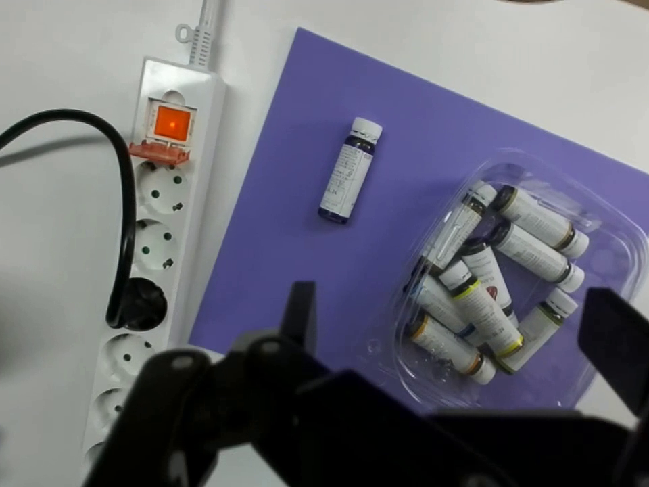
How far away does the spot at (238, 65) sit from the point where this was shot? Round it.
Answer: ~38 cm.
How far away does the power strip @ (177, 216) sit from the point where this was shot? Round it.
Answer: ~35 cm.
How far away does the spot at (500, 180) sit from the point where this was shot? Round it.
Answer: ~39 cm.
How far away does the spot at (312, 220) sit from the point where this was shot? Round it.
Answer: ~39 cm.
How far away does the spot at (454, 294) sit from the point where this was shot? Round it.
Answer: ~37 cm.
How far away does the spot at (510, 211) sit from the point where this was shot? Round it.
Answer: ~37 cm.
